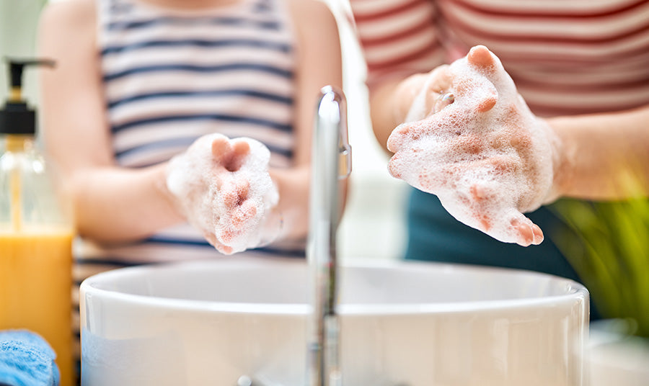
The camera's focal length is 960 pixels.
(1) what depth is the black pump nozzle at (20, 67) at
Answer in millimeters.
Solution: It's 910 millimeters away.
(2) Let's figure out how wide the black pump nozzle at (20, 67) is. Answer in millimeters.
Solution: Approximately 37 millimeters.
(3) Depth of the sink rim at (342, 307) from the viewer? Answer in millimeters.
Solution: 733 millimeters.
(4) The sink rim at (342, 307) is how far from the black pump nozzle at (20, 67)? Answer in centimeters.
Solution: I get 40.8 centimeters.
